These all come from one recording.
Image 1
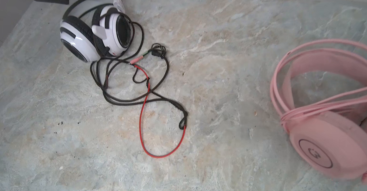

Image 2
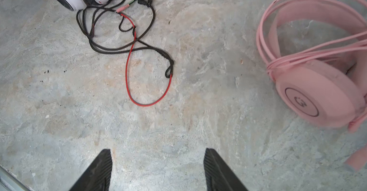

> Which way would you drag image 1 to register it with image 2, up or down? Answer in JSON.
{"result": "up"}
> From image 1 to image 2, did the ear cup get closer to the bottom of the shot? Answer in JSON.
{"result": "no"}
